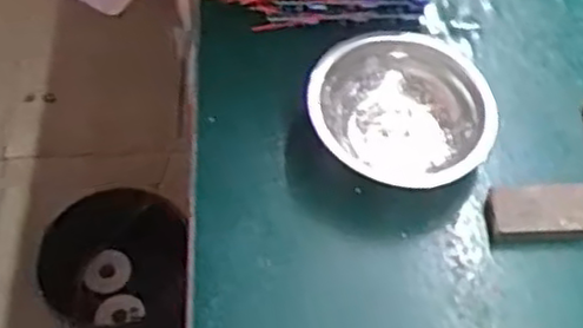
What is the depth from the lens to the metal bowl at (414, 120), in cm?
57.2
